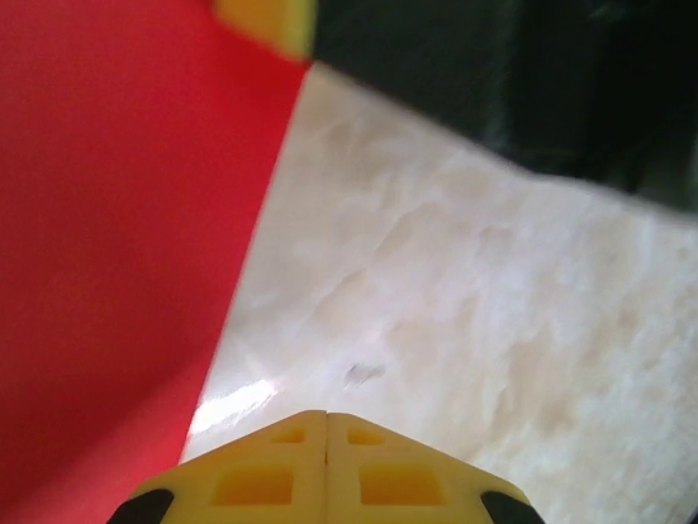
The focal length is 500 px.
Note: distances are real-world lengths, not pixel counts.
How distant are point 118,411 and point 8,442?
20mm

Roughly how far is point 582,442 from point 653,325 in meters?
0.081

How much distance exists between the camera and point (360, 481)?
0.229ft

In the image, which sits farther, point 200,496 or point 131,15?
point 131,15

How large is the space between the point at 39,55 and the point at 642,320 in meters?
0.282

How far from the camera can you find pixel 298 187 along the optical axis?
12.5 centimetres

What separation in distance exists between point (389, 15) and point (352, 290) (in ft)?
0.276

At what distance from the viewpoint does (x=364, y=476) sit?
0.234 feet

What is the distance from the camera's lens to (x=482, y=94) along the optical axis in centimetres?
6.8

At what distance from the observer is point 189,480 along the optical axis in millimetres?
66

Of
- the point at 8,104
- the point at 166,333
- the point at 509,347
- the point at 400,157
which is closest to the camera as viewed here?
the point at 8,104

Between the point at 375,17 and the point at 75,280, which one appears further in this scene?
the point at 75,280

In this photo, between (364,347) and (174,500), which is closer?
(174,500)

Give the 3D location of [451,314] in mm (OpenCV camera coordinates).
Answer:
(34, 17, 168)

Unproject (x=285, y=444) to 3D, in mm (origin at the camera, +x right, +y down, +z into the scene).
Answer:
(-10, 28, 77)

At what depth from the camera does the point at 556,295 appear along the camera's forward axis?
0.683ft

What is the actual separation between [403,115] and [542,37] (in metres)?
0.082

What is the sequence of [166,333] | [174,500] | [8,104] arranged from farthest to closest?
[166,333], [8,104], [174,500]

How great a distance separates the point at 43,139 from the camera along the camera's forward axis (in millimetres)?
89

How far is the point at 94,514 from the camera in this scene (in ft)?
0.340

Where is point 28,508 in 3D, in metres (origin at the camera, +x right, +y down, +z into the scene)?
(-0.064, 0.049, 0.096)

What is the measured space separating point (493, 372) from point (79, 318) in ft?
0.470

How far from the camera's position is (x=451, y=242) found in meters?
0.164
